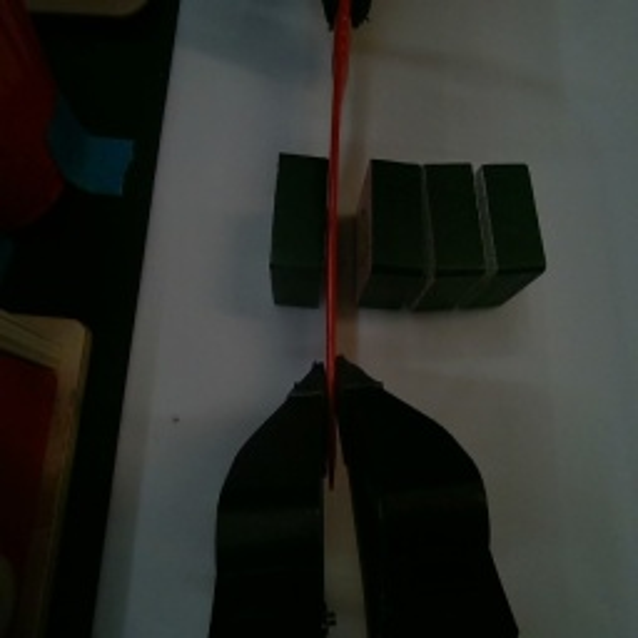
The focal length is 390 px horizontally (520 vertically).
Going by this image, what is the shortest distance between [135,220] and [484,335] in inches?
6.76

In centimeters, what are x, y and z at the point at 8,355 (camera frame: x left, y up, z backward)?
(11.5, -0.9, -14.0)

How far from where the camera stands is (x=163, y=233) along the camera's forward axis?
0.18 m

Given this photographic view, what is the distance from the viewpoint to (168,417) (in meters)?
0.16

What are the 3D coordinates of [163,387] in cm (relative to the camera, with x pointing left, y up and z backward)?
(6.8, -2.2, -16.6)

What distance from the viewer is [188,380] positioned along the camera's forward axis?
0.548ft

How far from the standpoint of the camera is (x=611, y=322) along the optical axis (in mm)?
179

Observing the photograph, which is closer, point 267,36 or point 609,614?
point 609,614

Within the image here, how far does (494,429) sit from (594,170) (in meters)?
0.12

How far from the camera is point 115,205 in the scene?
0.623ft

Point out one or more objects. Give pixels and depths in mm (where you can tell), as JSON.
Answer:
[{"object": "board", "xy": [225, 375], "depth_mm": 167}, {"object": "knife", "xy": [337, 150]}, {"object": "sushi", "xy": [452, 233], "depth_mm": 142}]

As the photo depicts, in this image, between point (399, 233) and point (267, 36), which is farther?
point (267, 36)

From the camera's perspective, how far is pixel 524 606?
0.15 meters

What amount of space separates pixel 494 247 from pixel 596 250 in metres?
0.09

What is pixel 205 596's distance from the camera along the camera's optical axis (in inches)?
5.82

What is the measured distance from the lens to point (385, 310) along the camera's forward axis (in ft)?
0.58

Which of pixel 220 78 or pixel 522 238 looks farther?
pixel 220 78

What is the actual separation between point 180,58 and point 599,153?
22.6cm
